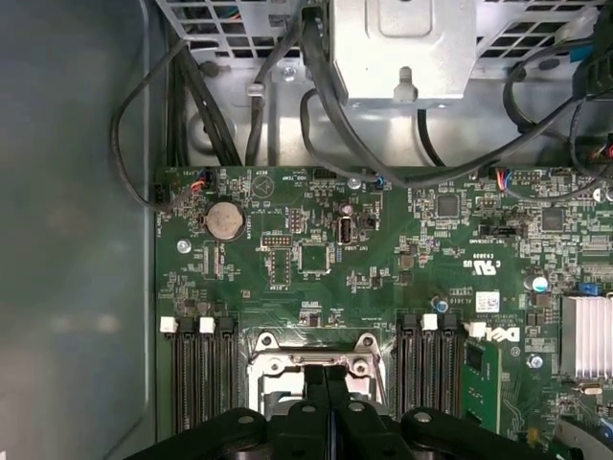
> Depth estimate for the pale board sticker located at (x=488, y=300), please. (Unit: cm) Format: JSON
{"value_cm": 20.9}
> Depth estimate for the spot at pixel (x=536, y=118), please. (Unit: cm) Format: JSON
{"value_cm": 22.2}
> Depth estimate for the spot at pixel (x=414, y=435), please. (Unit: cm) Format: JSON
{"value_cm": 10.4}
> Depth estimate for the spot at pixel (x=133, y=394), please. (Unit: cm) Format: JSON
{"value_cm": 19.1}
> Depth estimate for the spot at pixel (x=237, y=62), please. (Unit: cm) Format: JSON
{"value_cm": 22.1}
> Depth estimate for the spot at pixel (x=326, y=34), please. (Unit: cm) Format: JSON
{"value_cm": 13.9}
